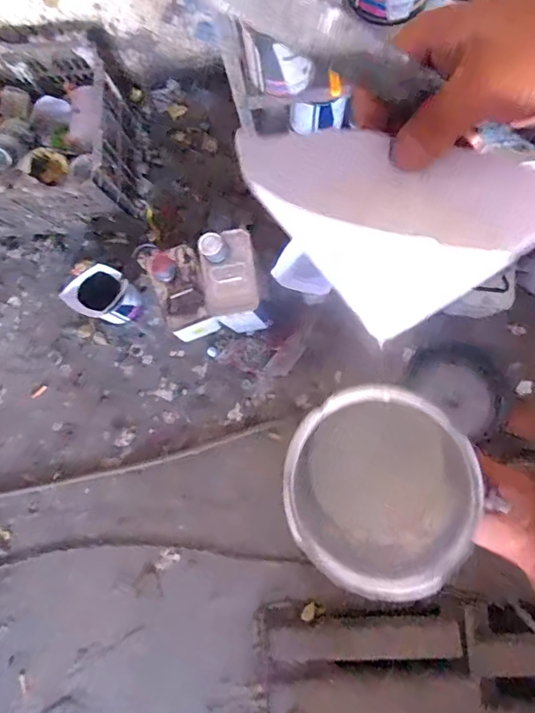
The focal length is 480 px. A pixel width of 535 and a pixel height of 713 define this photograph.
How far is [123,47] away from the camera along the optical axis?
3.602 ft

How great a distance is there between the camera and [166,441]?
48.38 inches

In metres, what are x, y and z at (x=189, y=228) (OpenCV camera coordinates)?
(-0.203, -0.347, 1.240)

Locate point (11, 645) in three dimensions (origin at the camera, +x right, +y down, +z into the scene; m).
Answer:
(-0.592, 0.654, 1.275)

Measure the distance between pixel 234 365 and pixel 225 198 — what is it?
45.4 cm

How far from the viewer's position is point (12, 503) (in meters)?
1.255

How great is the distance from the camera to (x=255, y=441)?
1.216m

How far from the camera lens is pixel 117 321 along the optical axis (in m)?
1.231

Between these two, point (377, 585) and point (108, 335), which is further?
point (108, 335)

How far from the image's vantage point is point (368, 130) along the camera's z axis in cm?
22.4

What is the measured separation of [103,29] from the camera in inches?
40.49

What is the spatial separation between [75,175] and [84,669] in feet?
3.789

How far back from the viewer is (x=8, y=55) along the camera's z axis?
3.293 ft

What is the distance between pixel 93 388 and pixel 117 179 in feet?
1.693

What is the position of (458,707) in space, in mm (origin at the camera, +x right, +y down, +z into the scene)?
(430, 761, 1187)

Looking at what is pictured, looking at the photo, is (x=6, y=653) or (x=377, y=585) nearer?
(x=377, y=585)

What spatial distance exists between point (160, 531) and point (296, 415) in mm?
458

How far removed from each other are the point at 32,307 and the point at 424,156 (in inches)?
48.92

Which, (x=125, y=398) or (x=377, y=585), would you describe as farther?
(x=125, y=398)

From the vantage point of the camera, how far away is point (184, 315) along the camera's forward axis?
42.25 inches

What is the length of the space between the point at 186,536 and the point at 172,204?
82.6cm
